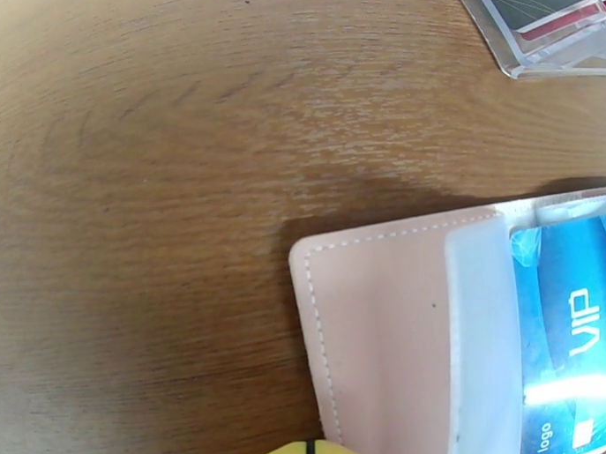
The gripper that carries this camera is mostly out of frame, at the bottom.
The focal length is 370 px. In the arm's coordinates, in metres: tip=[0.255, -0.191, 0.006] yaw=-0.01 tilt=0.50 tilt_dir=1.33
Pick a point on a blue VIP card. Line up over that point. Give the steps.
Blue VIP card: pixel (579, 333)
Spot straight below the gripper: (325, 449)
Offset right in the image ≈ 0.078 m
Offset up in the image ≈ 0.029 m
Image right, in the arm's axes = (cos(yaw), sin(yaw)) = (cos(-0.01), sin(-0.01)) = (1.000, -0.010)
Image up, in the arm's axes = (-sin(yaw), cos(yaw)) = (0.010, 1.000)
Move = offset right × image right + offset up × image up = 0.078 × (1.000, -0.010) + 0.029 × (0.010, 1.000) = (0.078, 0.028) m
Target = tip + move = (0.255, -0.191) + (0.078, 0.028) = (0.333, -0.163) m
Distance to move = √(0.078² + 0.028²) = 0.083 m
Lined up before the move (within 0.02 m)? 0.083 ≥ 0.02, so no
